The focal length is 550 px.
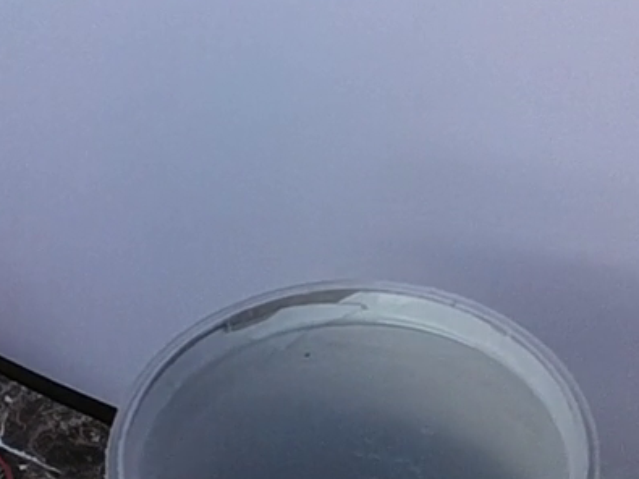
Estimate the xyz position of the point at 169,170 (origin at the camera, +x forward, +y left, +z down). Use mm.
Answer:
(399, 112, -50)

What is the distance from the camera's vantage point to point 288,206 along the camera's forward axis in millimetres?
374

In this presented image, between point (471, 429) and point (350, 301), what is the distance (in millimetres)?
30

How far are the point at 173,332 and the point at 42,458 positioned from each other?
223 mm

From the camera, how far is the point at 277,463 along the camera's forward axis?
0.280 ft

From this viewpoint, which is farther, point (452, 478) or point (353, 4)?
point (353, 4)

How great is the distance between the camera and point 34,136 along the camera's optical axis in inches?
17.33

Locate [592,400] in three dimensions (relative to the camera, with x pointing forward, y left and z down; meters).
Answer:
(0.358, -0.197, 0.119)

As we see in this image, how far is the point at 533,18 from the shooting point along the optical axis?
25.9 centimetres

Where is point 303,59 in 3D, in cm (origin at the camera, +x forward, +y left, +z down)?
(31.9, 1.0, -10.7)

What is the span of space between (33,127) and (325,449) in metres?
0.450

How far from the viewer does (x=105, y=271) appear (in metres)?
0.484

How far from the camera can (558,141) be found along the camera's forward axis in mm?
286

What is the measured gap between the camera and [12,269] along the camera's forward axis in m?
0.553

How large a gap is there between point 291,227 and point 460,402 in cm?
29.8

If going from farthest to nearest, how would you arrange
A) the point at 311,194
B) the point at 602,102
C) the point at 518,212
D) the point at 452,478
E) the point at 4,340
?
1. the point at 4,340
2. the point at 311,194
3. the point at 518,212
4. the point at 602,102
5. the point at 452,478

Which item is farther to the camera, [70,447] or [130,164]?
[70,447]

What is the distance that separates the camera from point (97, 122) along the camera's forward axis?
404 mm

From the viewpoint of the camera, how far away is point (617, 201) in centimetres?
28.8

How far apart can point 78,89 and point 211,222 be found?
0.494ft

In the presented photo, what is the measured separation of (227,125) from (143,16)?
97 millimetres

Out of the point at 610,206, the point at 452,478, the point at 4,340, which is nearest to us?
the point at 452,478
